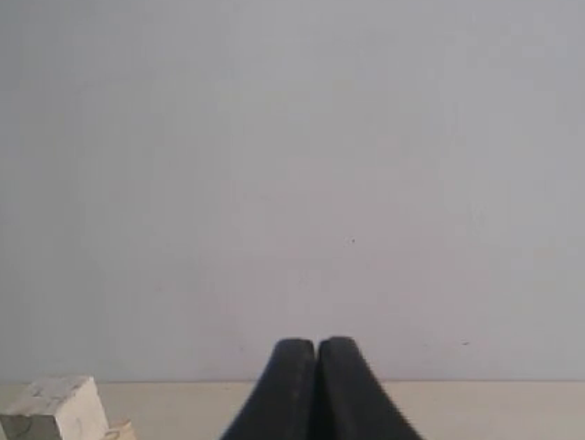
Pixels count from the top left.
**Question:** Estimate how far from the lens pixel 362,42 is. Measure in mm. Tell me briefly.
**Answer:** Somewhere near 591 mm.

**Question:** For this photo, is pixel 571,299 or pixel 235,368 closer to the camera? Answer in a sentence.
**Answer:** Pixel 571,299 is closer.

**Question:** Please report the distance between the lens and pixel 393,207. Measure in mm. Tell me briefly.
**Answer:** Around 646 mm.

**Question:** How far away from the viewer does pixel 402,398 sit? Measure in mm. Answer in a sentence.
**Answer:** It's 693 mm away.

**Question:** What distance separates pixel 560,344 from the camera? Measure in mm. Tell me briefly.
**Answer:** 649 mm from the camera.

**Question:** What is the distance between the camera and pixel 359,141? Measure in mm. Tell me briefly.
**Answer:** Maybe 630 mm.

